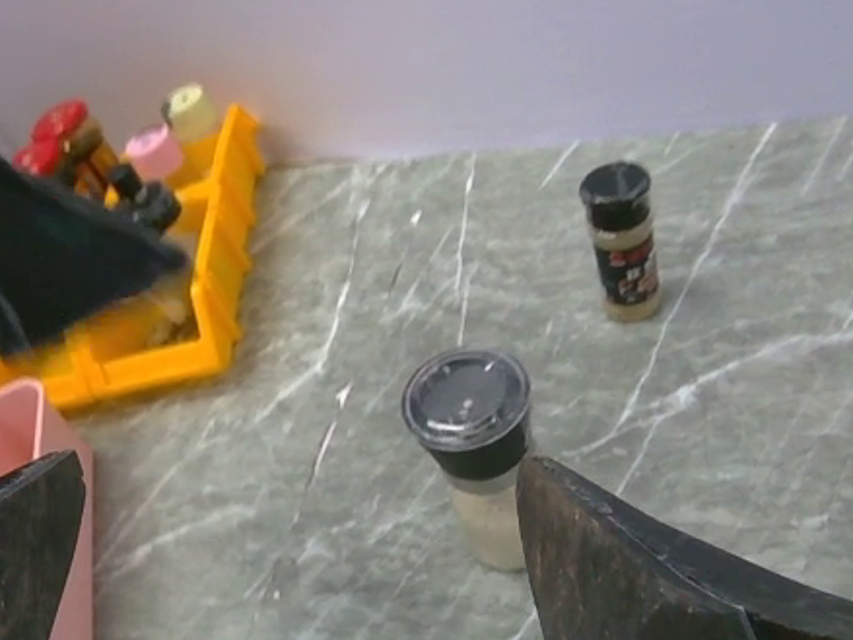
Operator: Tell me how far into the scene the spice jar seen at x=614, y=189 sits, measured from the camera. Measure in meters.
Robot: 0.45 meters
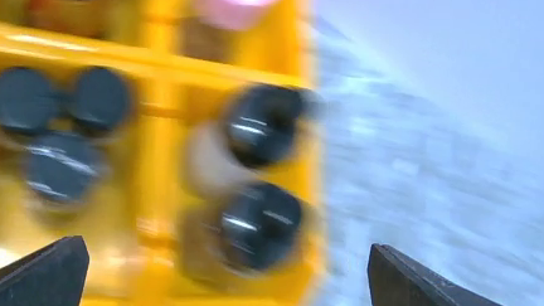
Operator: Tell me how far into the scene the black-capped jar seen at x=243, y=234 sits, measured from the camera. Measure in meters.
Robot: 0.30 meters
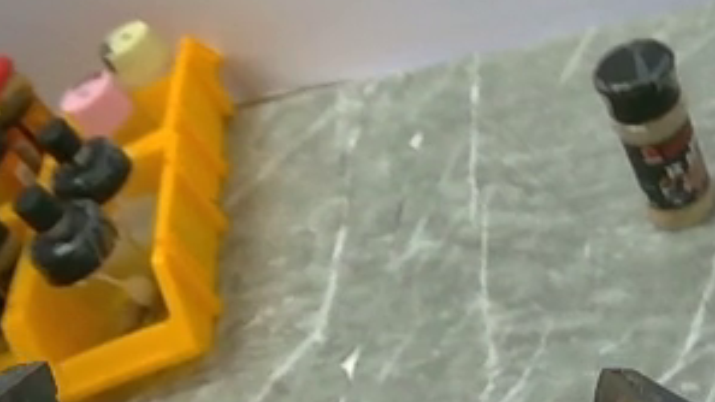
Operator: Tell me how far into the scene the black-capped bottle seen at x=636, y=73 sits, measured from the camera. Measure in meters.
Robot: 0.47 meters
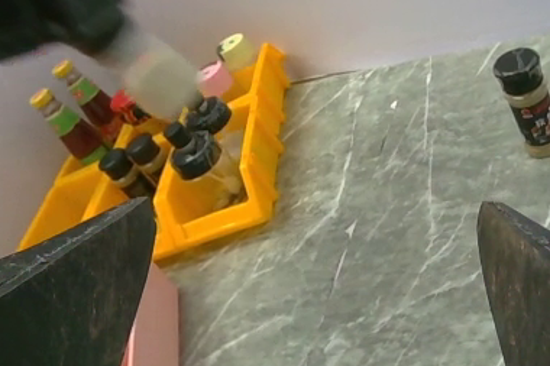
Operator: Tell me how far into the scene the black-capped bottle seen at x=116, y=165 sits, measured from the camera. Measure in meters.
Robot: 0.74 meters
